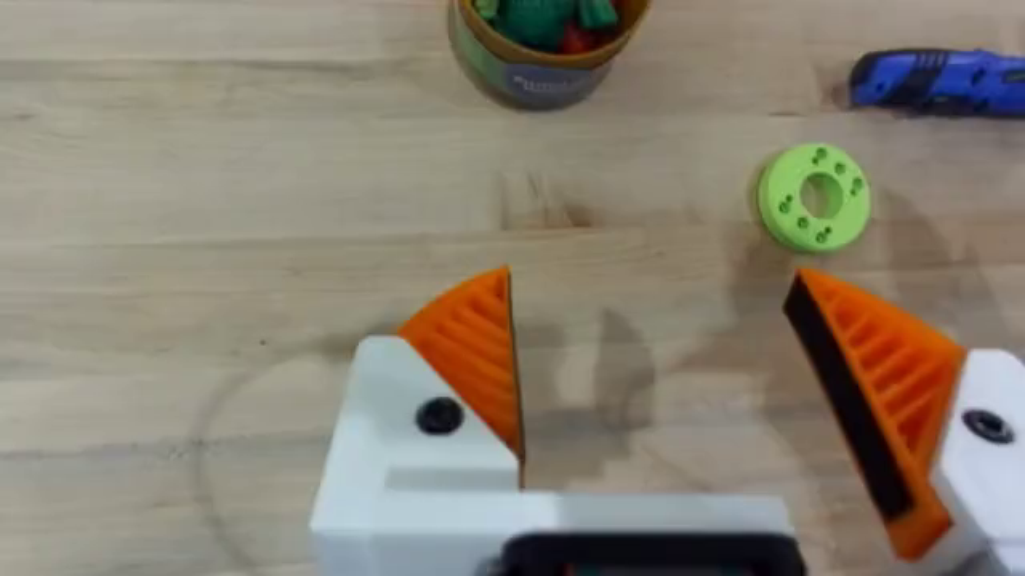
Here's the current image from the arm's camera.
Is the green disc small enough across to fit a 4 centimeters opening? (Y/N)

N

